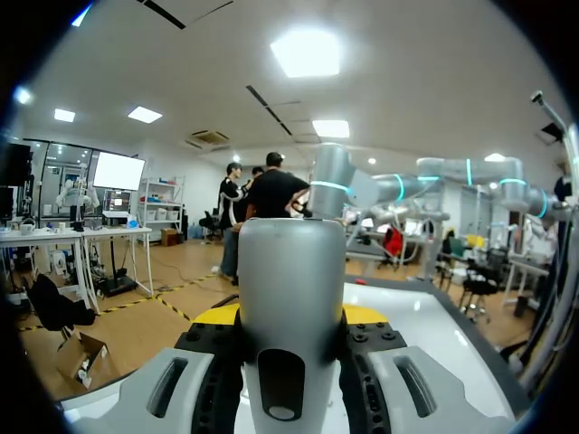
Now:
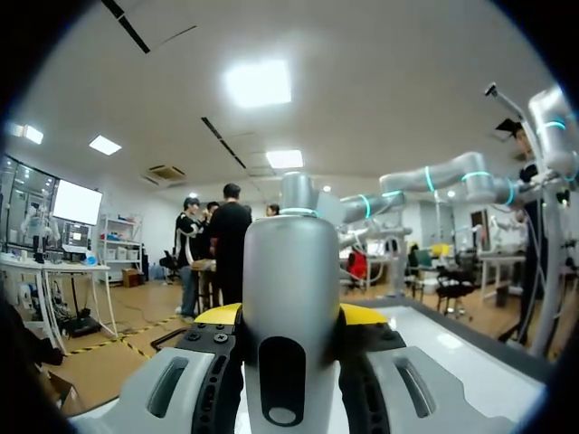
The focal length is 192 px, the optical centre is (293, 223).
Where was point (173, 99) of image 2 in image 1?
[215, 68]
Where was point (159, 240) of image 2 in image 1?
[201, 200]
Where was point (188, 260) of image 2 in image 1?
[231, 222]
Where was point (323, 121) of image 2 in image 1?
[371, 95]
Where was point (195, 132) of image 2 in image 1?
[239, 100]
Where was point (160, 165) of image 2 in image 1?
[203, 130]
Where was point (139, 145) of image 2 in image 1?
[181, 112]
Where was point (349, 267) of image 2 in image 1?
[386, 242]
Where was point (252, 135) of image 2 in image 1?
[299, 103]
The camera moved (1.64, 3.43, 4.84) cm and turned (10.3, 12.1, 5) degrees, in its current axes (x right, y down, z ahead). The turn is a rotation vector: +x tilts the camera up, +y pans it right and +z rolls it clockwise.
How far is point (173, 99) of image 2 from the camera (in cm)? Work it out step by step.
Match in image 1: (215, 68)
Lens distortion: too large to triangulate
Depth by eye ~ 156.6 cm
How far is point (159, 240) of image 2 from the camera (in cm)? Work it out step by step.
Match in image 1: (201, 200)
Lens distortion: too large to triangulate
Depth by eye ~ 433.1 cm
